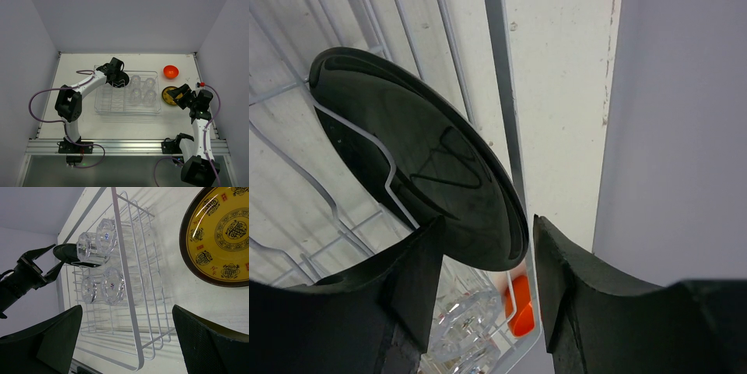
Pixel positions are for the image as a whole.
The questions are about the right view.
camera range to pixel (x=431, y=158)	0.141 metres
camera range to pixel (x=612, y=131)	0.474 metres
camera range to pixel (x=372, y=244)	0.266 metres
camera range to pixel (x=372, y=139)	0.147 metres
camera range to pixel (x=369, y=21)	0.184 metres
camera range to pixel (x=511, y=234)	0.151 metres
